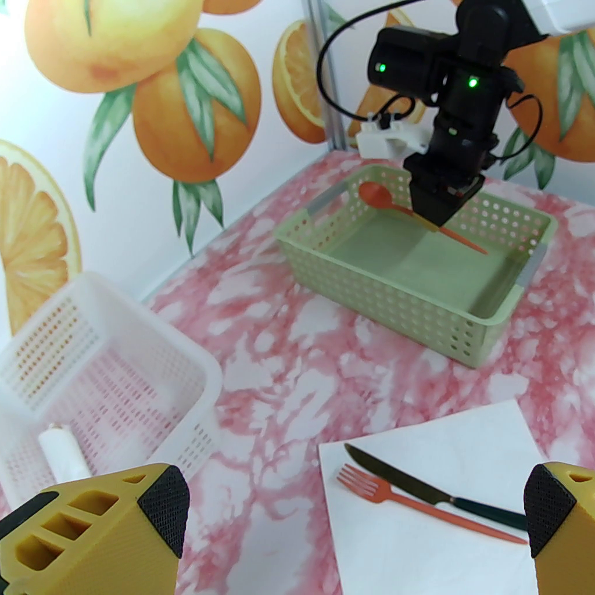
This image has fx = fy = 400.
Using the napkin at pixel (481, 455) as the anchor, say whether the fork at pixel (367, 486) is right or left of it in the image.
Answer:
left
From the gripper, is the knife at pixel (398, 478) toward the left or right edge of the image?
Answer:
right
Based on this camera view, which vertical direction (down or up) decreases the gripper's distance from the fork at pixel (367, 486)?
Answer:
down
